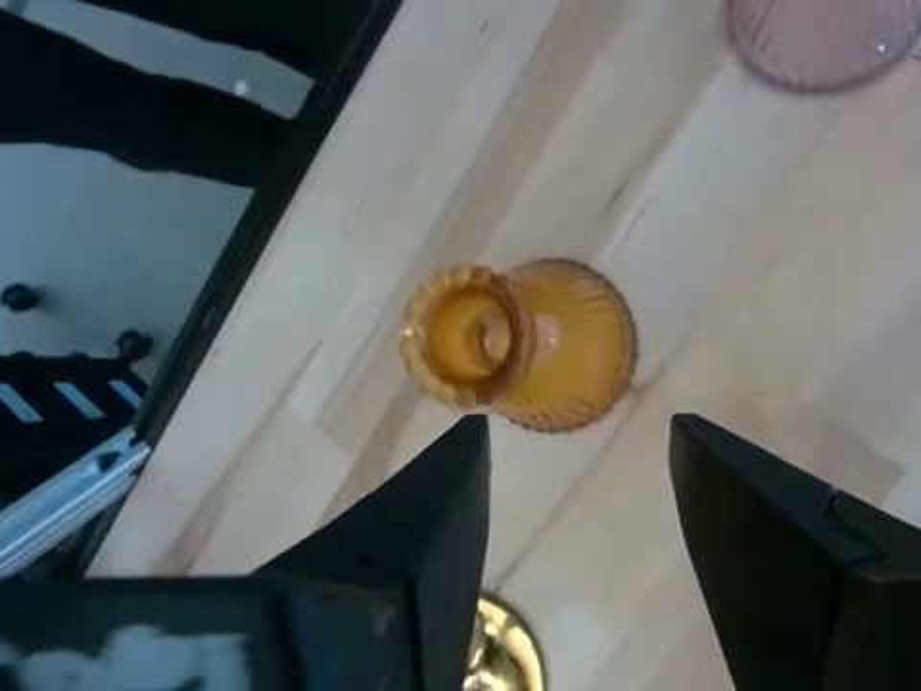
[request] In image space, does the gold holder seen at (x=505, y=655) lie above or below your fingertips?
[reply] The gold holder seen at (x=505, y=655) appears below the fingertips in the picture.
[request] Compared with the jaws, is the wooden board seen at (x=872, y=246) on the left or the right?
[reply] Right!
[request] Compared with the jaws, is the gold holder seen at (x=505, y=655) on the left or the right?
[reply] Left!
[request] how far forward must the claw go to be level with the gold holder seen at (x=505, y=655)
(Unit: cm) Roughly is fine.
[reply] 9cm.
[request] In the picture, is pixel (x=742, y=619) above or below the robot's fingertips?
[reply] Pixel (x=742, y=619) appears below the robot's fingertips in the picture.
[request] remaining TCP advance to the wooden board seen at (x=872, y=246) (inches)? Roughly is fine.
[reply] 5in ahead.
